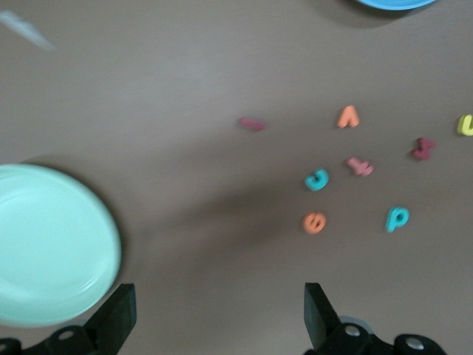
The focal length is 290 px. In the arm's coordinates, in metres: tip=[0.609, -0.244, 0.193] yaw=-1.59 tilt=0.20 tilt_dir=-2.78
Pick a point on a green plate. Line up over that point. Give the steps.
Green plate: at (45, 244)
Where the gripper would land: (217, 188)
Gap right in the image ≈ -0.211 m
Gap up in the image ≈ -0.057 m
Image right, in the arm's axes = (cos(yaw), sin(yaw)) = (cos(-1.59), sin(-1.59)) = (-0.019, -1.000)
Image up, in the arm's axes = (-sin(yaw), cos(yaw)) = (1.000, -0.019)
Move = gap right * image right + gap up * image up = -0.211 * (-0.019, -1.000) + (-0.057) * (1.000, -0.019) = (-0.053, 0.212) m
New position = tip + move = (0.609, -0.244) + (-0.053, 0.212) = (0.556, -0.032) m
Length of the move = sqrt((-0.053)^2 + 0.212^2) = 0.219 m
Lined up before the move (within 0.02 m)? 0.219 >= 0.02, so no
